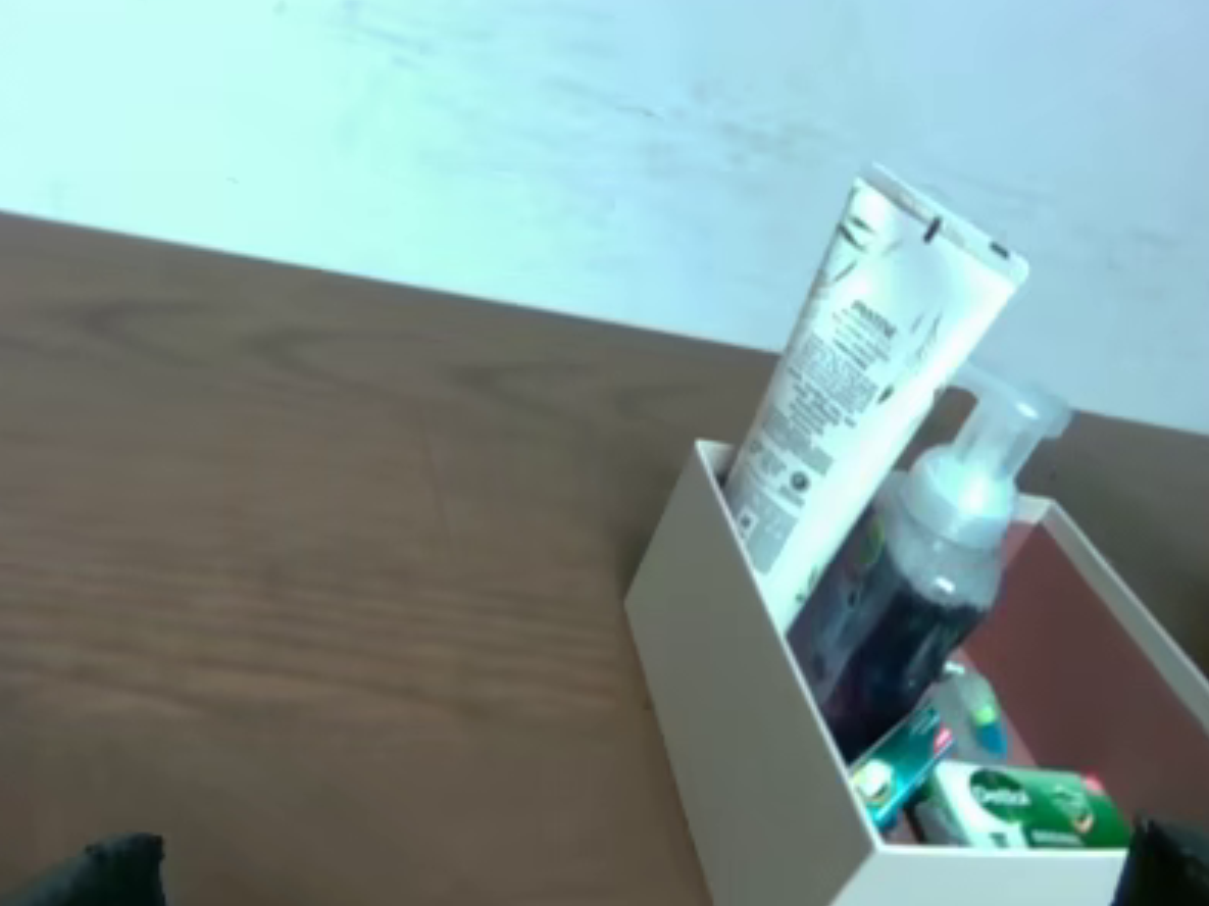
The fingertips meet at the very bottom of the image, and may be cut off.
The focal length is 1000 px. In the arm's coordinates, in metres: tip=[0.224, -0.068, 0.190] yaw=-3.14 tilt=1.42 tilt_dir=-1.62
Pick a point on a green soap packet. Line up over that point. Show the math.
Green soap packet: at (987, 806)
Spot straight below the gripper: below the picture
Offset right in the picture ≈ 0.206 m
Offset up in the picture ≈ 0.191 m
Picture right, in the arm's axes = (cos(yaw), sin(yaw)) = (cos(-3.14), sin(-3.14)) = (-1.000, -0.002)
Picture up, in the arm's axes = (-sin(yaw), cos(yaw)) = (0.002, -1.000)
Move = offset right × picture right + offset up × picture up = 0.206 × (-1.000, -0.002) + 0.191 × (0.002, -1.000) = (-0.206, -0.191) m
Goal = tip + move = (0.224, -0.068) + (-0.206, -0.191) = (0.018, -0.259) m
Length of the move = √((-0.206)² + (-0.191)²) = 0.281 m
Lined up already (within 0.02 m)? 0.281 ≥ 0.02, so no
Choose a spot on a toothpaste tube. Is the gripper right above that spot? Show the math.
Toothpaste tube: at (916, 280)
Spot straight below the gripper: below the picture
Offset right in the picture ≈ 0.103 m
Offset up in the picture ≈ 0.254 m
Picture right, in the arm's axes = (cos(yaw), sin(yaw)) = (cos(-3.14), sin(-3.14)) = (-1.000, -0.002)
Picture up, in the arm's axes = (-sin(yaw), cos(yaw)) = (0.002, -1.000)
Move = offset right × picture right + offset up × picture up = 0.103 × (-1.000, -0.002) + 0.254 × (0.002, -1.000) = (-0.102, -0.254) m
Goal = tip + move = (0.224, -0.068) + (-0.102, -0.254) = (0.122, -0.322) m
Length of the move = √((-0.102)² + (-0.254)²) = 0.274 m
Lined up (within 0.02 m)? 0.274 ≥ 0.02, so no
